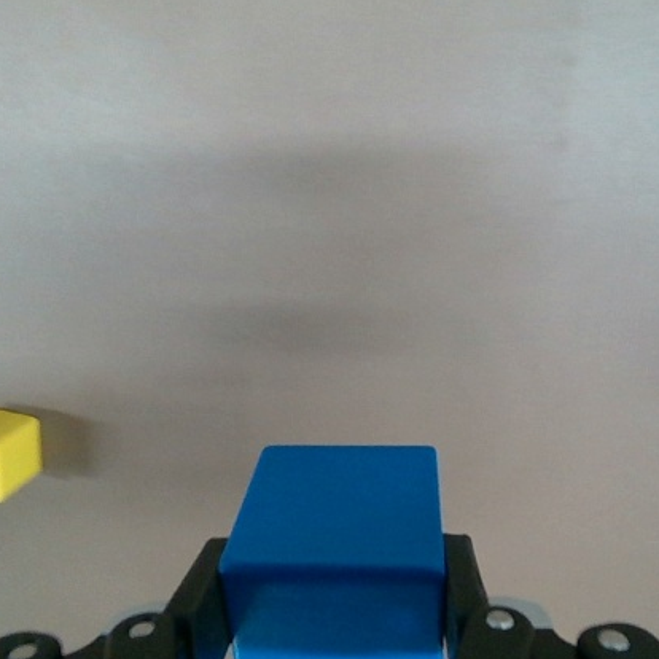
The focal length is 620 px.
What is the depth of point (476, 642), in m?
0.11
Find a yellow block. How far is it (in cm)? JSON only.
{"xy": [11, 433], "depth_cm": 46.4}
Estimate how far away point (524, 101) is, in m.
0.37
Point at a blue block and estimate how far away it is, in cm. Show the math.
Pixel: (333, 559)
Opposite edges: (222, 581), (443, 581)
Apparent size = 443 − 222 = 221 px
Real size ≈ 4.8 cm
Distance = focal length × real size / apparent size = 620 × 4.8 / 221 = 13.5 cm
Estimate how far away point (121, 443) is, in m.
0.49
